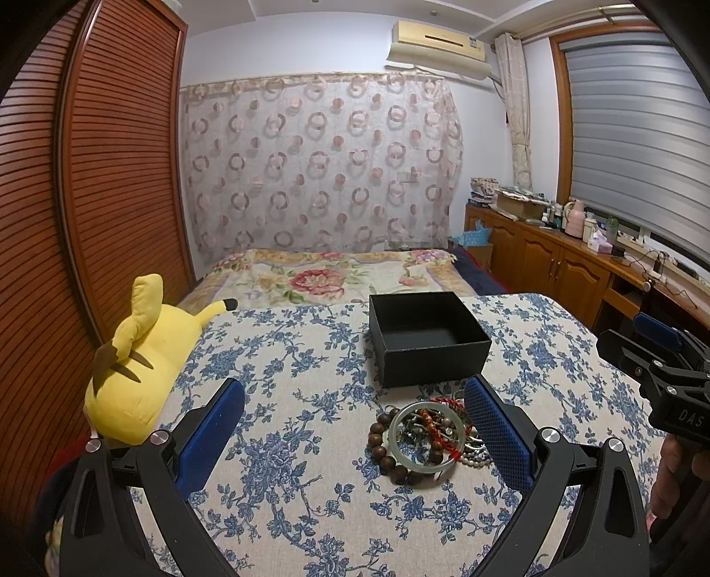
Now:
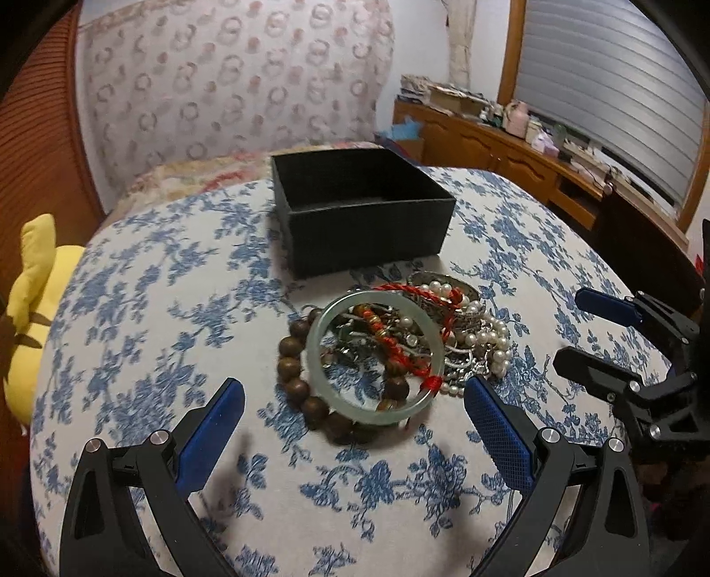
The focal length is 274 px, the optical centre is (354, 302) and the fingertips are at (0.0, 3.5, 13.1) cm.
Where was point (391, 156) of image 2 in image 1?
[455, 300]
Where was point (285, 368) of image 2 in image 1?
[373, 439]
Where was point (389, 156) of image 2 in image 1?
[454, 301]
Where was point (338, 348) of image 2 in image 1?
[405, 432]
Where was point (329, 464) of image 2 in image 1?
[390, 494]
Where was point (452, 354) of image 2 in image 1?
[473, 441]
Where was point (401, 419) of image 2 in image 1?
[436, 471]
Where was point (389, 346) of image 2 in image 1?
[435, 433]
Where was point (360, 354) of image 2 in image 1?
[418, 437]
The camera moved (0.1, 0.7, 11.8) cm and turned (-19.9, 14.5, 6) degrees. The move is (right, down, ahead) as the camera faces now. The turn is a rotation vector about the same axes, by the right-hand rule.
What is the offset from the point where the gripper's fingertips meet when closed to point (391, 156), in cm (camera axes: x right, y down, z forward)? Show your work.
Match in image 1: (455, 300)
Lens distortion: too large to triangulate
Estimated depth ≈ 26.1 cm
Right of the camera ≈ 3.9 cm
Down from the camera ≈ -15.6 cm
From the fingertips = (right, down, depth) - fingertips = (3.9, -15.6, 26.1) - (0.0, 3.5, 13.1) = (3.9, -19.1, 13.0) cm
Would closing now pinch that exact spot? no
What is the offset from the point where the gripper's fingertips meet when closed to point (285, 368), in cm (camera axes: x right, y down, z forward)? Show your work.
Match in image 1: (373, 439)
Lens distortion: too large to triangulate
Estimated depth ≈ 14.1 cm
Right of the camera ≈ -3.7 cm
Down from the camera ≈ 3.6 cm
From the fingertips = (right, down, depth) - fingertips = (-3.7, 3.6, 14.1) - (0.0, 3.5, 13.1) = (-3.7, 0.1, 1.0) cm
Would closing now pinch that exact spot? maybe
